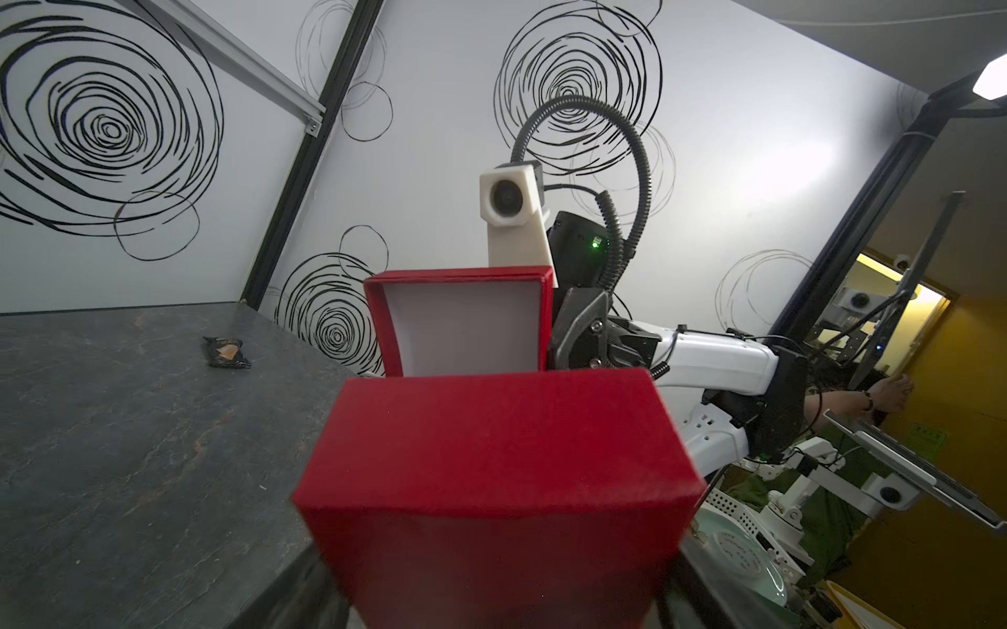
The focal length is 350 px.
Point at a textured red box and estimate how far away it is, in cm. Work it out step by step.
Pixel: (494, 501)
Edges: (293, 501), (697, 497)
Size in the image = sqrt((697 - 293)**2 + (501 - 497)**2) = 404 px
Physical size ~ 8.3 cm
Distance = focal length * physical size / size in the image = 350 * 8.3 / 404 = 7.2 cm
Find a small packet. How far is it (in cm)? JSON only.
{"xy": [225, 355], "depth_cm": 55.4}
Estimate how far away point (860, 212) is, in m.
0.63
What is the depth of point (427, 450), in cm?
8.0
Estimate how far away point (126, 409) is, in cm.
40.2
